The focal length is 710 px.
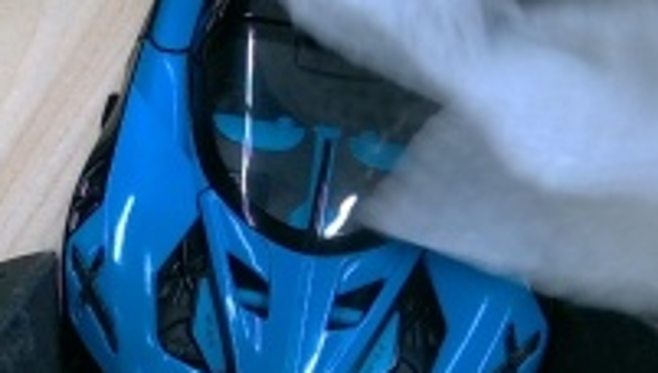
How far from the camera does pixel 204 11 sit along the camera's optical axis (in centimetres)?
9.9

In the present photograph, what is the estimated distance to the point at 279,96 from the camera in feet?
0.300

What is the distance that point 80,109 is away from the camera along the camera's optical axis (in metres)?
0.132

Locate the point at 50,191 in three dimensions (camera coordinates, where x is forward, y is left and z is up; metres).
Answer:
(0.121, 0.049, -0.001)

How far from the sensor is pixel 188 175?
0.087m

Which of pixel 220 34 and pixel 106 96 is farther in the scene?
pixel 106 96

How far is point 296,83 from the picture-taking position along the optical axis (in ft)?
0.302

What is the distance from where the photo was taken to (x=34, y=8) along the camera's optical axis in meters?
0.144

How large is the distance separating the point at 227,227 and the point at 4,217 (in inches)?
2.15

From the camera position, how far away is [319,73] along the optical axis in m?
0.092

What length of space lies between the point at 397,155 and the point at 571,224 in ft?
0.070

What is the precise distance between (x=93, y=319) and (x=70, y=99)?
66mm

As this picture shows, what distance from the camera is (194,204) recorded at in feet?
0.280

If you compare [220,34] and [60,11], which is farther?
[60,11]

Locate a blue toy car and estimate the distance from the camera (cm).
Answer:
(286, 266), 8.3 cm

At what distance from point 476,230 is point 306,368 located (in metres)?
0.026

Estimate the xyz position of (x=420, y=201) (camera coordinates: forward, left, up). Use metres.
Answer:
(0.088, -0.011, -0.002)

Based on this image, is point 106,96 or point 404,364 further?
point 106,96

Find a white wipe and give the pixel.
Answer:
(590, 89)
